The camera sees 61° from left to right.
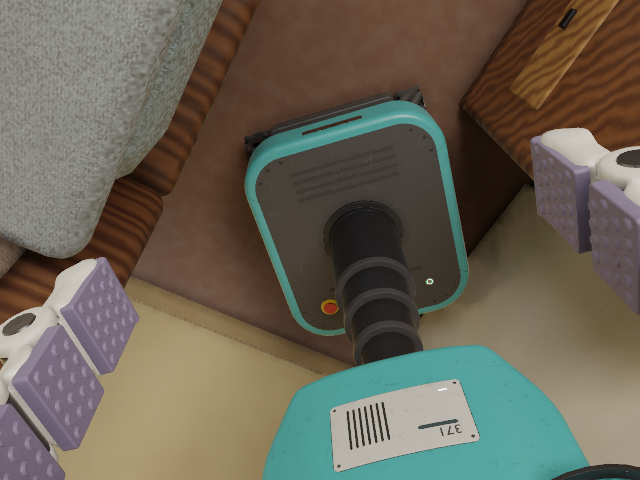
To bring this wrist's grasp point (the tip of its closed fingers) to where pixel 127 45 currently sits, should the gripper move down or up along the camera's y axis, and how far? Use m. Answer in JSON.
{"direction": "up", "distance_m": 0.224}

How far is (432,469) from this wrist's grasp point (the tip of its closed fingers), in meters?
0.547

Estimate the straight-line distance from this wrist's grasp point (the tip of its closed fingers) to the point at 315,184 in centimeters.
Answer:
111.1

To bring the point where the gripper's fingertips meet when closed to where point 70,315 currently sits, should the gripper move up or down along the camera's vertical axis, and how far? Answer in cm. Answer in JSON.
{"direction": "down", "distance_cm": 2.0}

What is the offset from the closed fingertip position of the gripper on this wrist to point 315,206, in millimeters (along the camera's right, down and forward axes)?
(-11, -77, 1130)

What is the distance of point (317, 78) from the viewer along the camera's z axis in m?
1.373

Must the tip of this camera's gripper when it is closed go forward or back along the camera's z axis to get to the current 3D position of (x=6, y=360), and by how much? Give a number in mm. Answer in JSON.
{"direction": "back", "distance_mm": 26}

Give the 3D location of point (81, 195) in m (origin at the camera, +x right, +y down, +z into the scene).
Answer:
(-0.317, -0.059, 0.724)

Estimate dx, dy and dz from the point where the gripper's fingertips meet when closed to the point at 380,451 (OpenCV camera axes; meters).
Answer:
(0.072, 0.255, 0.503)

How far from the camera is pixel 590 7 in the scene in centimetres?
101.7

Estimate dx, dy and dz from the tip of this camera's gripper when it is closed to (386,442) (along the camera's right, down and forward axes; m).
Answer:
(0.081, 0.247, 0.511)

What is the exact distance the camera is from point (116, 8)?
0.611m

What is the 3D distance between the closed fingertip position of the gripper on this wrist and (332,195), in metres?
1.123

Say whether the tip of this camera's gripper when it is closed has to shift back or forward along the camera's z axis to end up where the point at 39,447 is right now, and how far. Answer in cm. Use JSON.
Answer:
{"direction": "back", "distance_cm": 4.2}

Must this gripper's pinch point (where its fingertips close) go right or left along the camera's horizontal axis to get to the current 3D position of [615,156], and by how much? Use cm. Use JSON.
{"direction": "right", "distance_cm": 6.3}

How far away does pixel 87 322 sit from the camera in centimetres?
13.4

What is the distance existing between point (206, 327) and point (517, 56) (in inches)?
43.55

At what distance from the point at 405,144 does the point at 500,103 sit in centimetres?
22.3

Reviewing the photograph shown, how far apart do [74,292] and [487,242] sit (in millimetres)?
1536

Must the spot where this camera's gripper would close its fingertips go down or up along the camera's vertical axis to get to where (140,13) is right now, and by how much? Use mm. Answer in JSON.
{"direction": "up", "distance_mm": 255}
